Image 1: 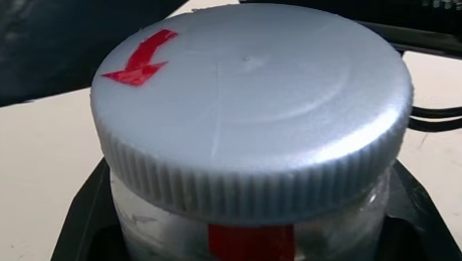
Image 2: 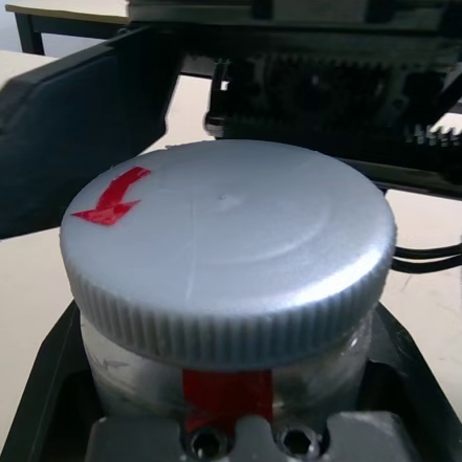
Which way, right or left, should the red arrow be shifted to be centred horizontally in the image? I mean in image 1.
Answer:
right
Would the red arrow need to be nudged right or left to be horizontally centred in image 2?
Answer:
right
